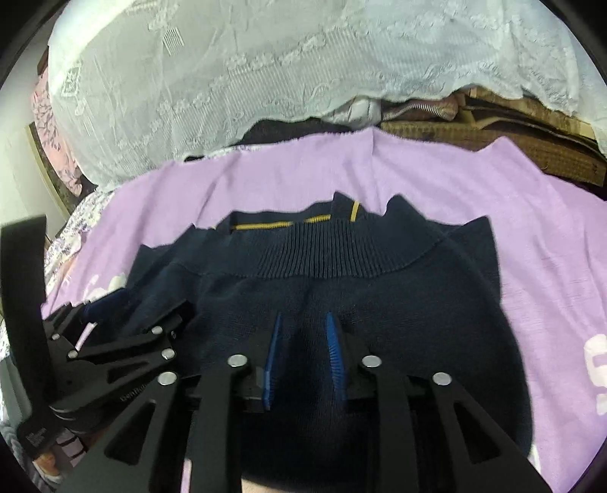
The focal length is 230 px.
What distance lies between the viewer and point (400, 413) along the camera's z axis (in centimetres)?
5.1

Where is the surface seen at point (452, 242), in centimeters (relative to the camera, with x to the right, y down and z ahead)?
(10.1, -1.0, 13.8)

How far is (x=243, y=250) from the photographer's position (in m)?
0.20

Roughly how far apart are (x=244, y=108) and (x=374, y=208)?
410 mm

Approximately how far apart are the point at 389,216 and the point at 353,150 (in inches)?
4.54

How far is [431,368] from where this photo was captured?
9.7 centimetres

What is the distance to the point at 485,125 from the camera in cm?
28.7

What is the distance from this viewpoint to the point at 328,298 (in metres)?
0.15

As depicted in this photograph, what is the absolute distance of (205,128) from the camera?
1.532 feet

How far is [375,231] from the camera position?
0.591ft

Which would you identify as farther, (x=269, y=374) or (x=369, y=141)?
(x=369, y=141)

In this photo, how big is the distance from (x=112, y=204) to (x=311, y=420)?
2.215 ft

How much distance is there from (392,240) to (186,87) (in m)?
0.56

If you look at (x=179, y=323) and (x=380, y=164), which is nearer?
(x=179, y=323)

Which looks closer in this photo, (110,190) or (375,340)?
(375,340)

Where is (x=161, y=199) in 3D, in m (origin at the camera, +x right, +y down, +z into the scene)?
(-0.236, -0.096, 0.325)

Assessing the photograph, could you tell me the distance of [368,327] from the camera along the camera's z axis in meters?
0.13
